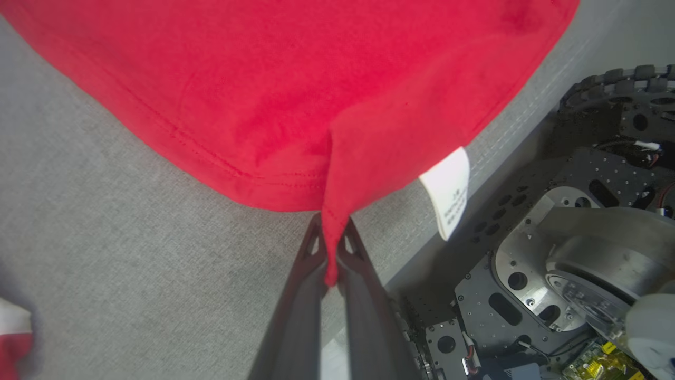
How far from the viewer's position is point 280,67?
5.48 inches

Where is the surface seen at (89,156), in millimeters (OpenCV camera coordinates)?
(-138, -25, 140)

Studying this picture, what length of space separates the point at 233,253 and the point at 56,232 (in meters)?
0.101

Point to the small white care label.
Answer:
(451, 192)

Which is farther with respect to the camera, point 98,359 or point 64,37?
point 98,359

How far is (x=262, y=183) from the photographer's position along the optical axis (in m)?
0.135

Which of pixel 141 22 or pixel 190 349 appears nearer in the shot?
pixel 141 22

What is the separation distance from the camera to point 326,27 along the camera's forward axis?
141 mm

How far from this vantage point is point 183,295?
14.9cm

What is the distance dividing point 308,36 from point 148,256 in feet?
0.499

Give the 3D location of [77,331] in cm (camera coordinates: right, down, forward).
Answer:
(-15.1, 7.6, 14.3)

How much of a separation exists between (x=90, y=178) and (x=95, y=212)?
20 millimetres

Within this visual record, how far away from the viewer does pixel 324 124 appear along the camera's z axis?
5.43 inches

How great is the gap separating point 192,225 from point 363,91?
0.399 feet

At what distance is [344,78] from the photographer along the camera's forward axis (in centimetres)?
14.2

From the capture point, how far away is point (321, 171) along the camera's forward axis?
13.2cm

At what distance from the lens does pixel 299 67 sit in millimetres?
140
